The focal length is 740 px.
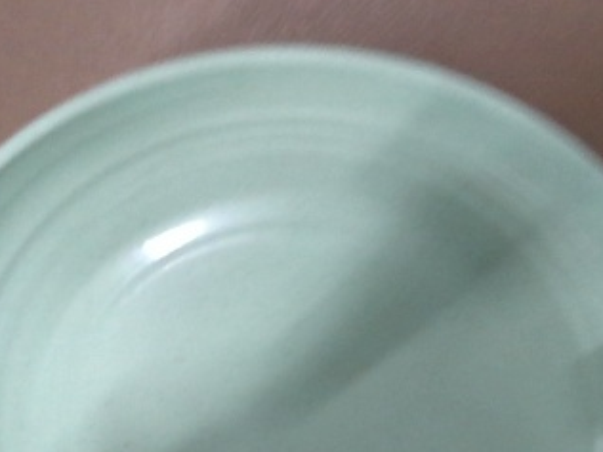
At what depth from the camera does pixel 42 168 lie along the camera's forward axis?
6.29 inches

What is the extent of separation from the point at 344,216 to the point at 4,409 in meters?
0.097

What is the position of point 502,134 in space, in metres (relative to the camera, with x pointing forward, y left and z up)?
(0.154, -0.041, 0.018)

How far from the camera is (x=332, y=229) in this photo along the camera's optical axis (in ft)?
0.570

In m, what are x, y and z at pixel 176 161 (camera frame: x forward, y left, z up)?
(0.166, 0.028, 0.014)

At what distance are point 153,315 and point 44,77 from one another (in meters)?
0.061

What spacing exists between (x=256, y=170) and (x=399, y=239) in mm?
37

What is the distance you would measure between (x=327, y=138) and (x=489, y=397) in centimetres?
7.5

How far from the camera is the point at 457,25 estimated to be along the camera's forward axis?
0.557 ft

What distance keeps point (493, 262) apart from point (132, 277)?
0.085 meters

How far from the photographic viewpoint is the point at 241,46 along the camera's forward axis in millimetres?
172

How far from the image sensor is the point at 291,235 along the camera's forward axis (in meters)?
0.174

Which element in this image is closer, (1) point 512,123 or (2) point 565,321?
(1) point 512,123

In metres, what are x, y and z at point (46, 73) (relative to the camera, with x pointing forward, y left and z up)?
(0.174, 0.059, 0.035)

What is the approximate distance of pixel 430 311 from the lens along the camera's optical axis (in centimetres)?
17.7

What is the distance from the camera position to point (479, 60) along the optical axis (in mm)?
171

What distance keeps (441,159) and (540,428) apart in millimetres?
72

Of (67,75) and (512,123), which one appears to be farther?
(67,75)

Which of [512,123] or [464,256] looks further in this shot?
[464,256]

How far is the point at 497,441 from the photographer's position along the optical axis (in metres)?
0.181

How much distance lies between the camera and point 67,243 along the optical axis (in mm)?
171
